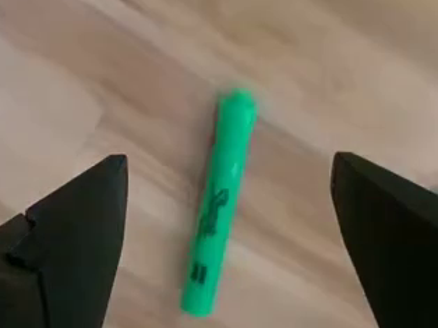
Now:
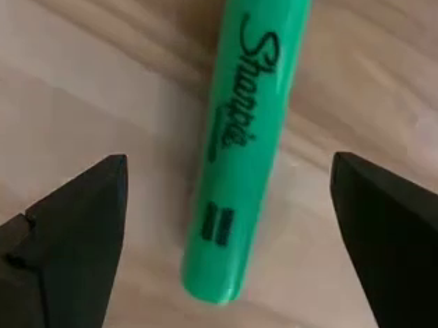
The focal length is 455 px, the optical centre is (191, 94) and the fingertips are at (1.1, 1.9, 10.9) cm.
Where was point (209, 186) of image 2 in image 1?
[196, 253]
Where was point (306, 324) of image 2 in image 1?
out of view
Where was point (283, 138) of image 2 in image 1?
[232, 233]
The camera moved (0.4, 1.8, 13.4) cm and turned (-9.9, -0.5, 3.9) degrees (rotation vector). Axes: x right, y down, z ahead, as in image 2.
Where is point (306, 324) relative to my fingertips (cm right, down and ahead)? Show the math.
In image 1: out of view, so can't triangulate
Estimated depth ≈ 15.2 cm
Right of the camera = (x - centre x) × depth / focal length = (306 - 191) × 15.2 / 455 = 3.8 cm
Down from the camera = (y - centre y) × depth / focal length = (324 - 94) × 15.2 / 455 = 7.7 cm
Offset = (right, down, depth) - fingertips = (3.8, 7.7, 15.2) - (1.1, 1.9, 10.9) = (2.7, 5.8, 4.3) cm
Would closing now pinch that exact spot? no
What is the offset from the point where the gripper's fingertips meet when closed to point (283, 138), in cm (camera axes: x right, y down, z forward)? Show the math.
In image 1: (232, 233)
Lens distortion: small
With the camera's turn undone = (232, 233) rotated by (9.9, 0.5, -3.9) degrees = (241, 148)
Parallax in x = 241 - 283 = -42 px
Pixels from centre = 241 - 191 = 50 px
Depth = (focal length × move right - pixels from centre × move ahead) / parallax = (455 × 0.4 - 50 × 13.4) / (-42) = (182 - 670) / (-42) = -488 / (-42) = 11.6 cm
Right of the camera = (x - centre x) × depth / focal length = (283 - 191) × 11.6 / 455 = 2.3 cm
Down from the camera = (y - centre y) × depth / focal length = (138 - 94) × 11.6 / 455 = 1.1 cm
Offset = (right, down, depth) - fingertips = (2.3, 1.1, 11.6) - (1.1, 1.9, 10.9) = (1.2, -0.8, 0.7) cm
Would closing now pinch that exact spot? maybe
